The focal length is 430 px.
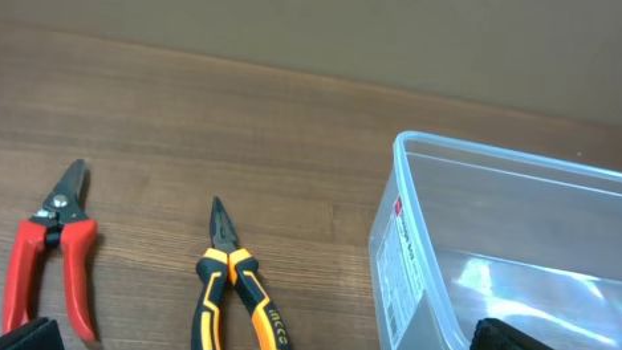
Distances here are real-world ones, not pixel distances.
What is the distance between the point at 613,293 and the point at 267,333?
0.31 meters

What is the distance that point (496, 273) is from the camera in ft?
1.21

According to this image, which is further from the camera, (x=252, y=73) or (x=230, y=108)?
(x=252, y=73)

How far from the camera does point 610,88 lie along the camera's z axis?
66.9 cm

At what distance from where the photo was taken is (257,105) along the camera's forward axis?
0.51 meters

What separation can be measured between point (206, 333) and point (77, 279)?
0.09 m

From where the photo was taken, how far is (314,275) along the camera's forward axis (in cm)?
32.0

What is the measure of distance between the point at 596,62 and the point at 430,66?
0.23m

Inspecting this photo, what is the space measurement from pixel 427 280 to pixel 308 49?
0.45 metres

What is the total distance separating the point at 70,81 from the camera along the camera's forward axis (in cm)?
45.3

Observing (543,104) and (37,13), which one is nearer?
(37,13)

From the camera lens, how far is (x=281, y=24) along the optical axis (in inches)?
22.66

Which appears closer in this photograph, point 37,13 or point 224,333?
point 224,333

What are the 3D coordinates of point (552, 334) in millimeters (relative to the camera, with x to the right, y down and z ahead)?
(176, 118, 328)

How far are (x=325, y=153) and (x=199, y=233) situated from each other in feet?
0.59

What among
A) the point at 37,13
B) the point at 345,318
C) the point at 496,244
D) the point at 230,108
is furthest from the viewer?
the point at 37,13

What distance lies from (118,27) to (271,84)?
8.65 inches

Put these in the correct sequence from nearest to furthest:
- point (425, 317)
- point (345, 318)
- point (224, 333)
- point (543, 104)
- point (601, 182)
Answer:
point (425, 317) < point (224, 333) < point (345, 318) < point (601, 182) < point (543, 104)

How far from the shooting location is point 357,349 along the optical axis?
0.28m

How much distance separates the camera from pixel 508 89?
661 millimetres

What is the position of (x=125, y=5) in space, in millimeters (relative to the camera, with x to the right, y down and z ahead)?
(-241, -219, 541)

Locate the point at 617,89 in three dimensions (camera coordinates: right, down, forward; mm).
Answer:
(444, -124, 671)

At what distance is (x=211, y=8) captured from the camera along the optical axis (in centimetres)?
55.4
